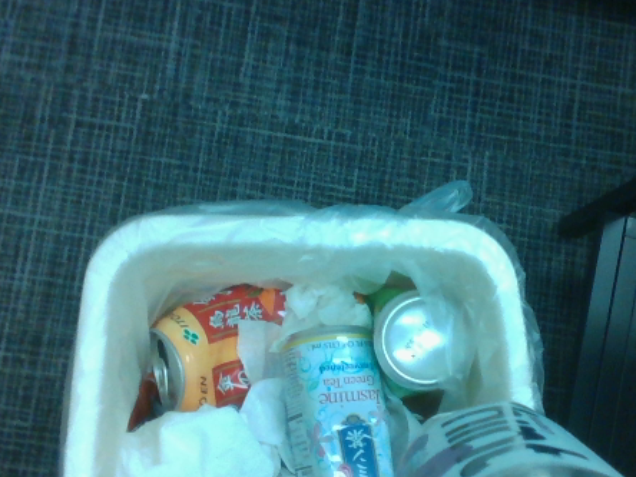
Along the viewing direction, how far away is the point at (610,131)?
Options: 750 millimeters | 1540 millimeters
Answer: 750 millimeters
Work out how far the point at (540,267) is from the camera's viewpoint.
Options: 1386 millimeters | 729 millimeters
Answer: 729 millimeters
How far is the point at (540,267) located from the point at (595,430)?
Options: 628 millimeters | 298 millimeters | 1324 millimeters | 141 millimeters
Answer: 141 millimeters
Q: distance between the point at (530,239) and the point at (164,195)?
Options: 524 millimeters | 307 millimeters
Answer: 307 millimeters
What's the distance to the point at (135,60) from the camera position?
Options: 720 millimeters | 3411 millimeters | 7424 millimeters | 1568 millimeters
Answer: 720 millimeters
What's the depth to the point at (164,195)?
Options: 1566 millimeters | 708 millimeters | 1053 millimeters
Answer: 708 millimeters
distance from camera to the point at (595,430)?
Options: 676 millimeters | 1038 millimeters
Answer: 676 millimeters
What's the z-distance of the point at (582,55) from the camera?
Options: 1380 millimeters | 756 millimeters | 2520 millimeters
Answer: 756 millimeters
